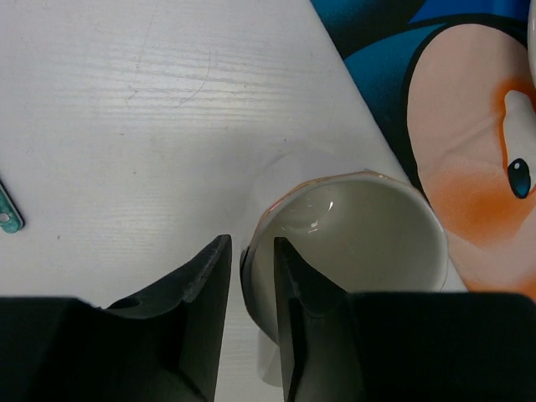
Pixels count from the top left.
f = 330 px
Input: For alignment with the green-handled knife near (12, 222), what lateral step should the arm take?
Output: 16.2 cm to the left
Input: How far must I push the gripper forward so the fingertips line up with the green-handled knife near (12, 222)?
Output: 4.5 cm
